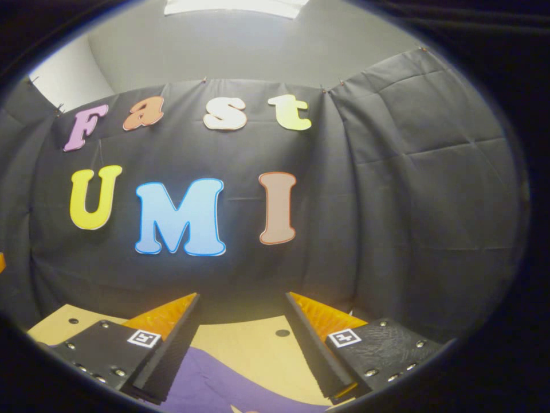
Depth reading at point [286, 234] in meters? Approximately 0.794 metres
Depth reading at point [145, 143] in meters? Approximately 0.642 metres
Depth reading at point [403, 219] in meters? Approximately 0.651 metres
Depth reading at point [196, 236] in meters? Approximately 0.654 metres
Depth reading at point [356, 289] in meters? Approximately 0.810 metres
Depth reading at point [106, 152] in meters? Approximately 0.565 metres
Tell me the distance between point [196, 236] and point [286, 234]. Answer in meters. Approximately 0.381 metres
